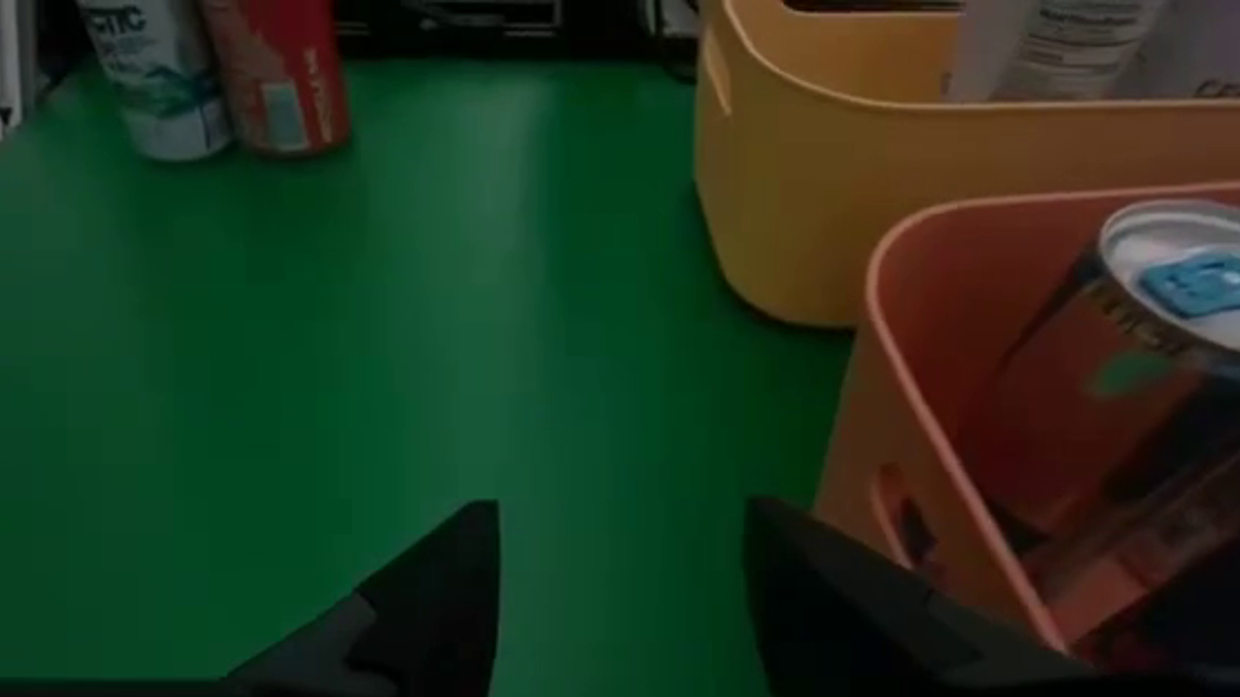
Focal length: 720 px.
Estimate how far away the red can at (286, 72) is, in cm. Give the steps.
Actual size ≈ 6.1 cm
Opposite edges: (226, 83), (338, 63)
Size in the image = √((338 - 226)² + (83 - 63)²) = 114 px
Depth = focal length · actual size / size in the image = 720 · 6.1 / 114 = 38.5 cm
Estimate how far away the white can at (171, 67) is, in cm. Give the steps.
Actual size ≈ 5.2 cm
Opposite edges: (114, 88), (209, 55)
Size in the image = √((209 - 114)² + (88 - 55)²) = 101 px
Depth = focal length · actual size / size in the image = 720 · 5.2 / 101 = 37.1 cm
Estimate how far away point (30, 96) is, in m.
0.451
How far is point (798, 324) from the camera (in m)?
0.330
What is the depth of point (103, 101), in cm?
46.2
